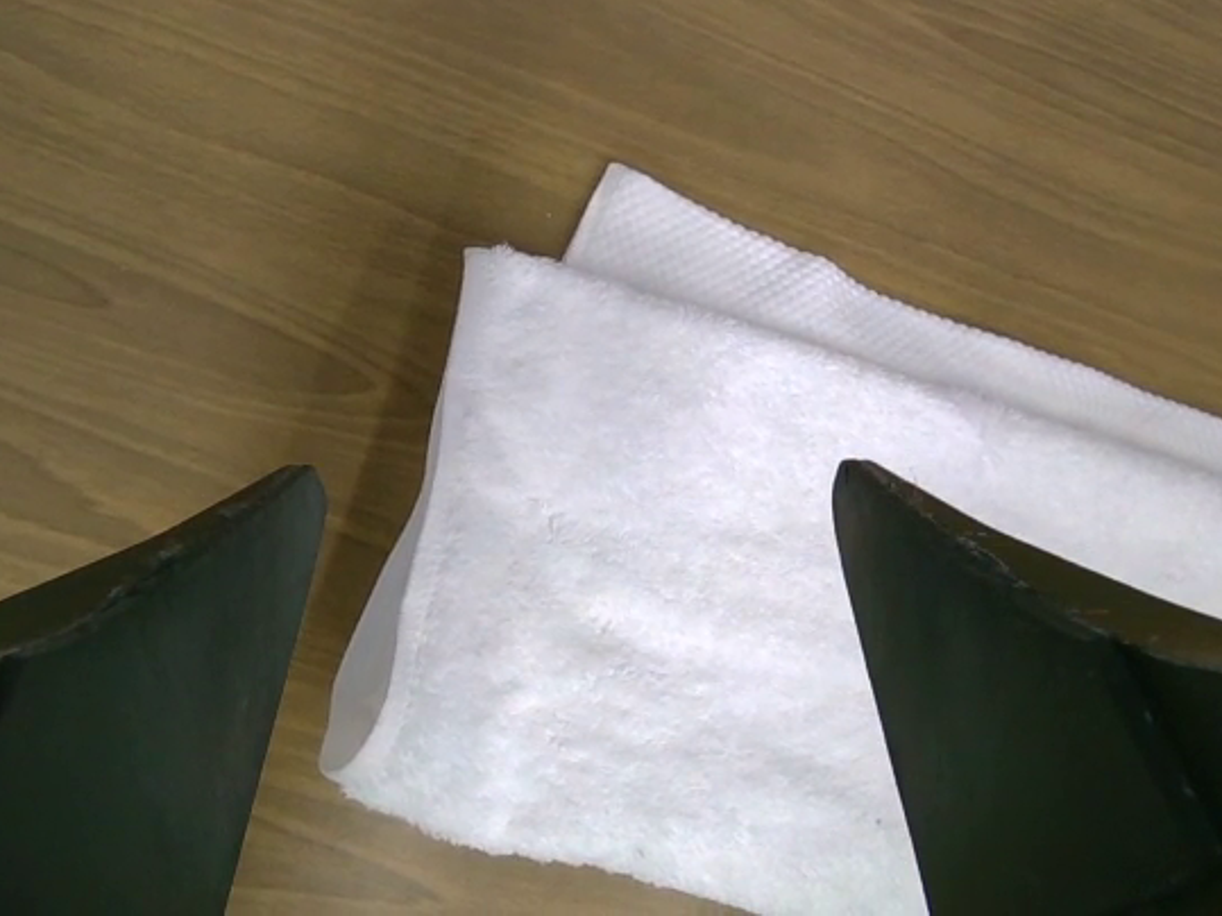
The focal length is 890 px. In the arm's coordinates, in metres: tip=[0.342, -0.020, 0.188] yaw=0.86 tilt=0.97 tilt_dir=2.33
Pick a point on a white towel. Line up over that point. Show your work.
White towel: pixel (615, 679)
Spot straight below the gripper: (513, 459)
Error right in the image ≈ 0.034 m
Error up in the image ≈ -0.075 m
Image right, in the arm's axes = (cos(yaw), sin(yaw)) = (cos(0.86), sin(0.86)) = (0.652, 0.758)
Image up, in the arm's axes = (-sin(yaw), cos(yaw)) = (-0.758, 0.652)
Move = error right × image right + error up × image up = 0.034 × (0.652, 0.758) + (-0.075) × (-0.758, 0.652) = (0.079, -0.023) m
Goal = tip + move = (0.342, -0.020) + (0.079, -0.023) = (0.421, -0.043) m
Distance to move = √(0.079² + (-0.023)²) = 0.082 m
Lined up before the move (within 0.02 m)? 0.082 ≥ 0.02, so no
